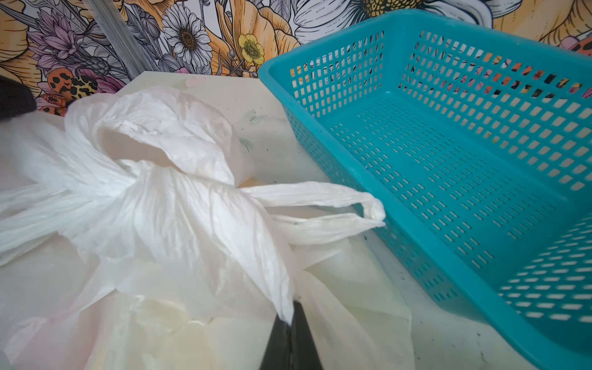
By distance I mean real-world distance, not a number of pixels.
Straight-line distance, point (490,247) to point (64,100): 800 millimetres.
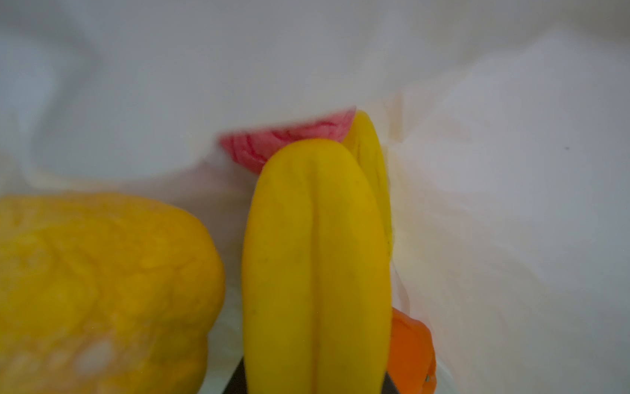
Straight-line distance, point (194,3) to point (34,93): 76 millimetres.
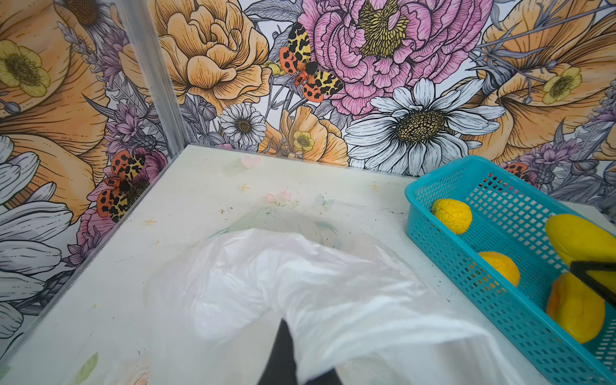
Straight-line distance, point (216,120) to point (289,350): 614 millimetres.
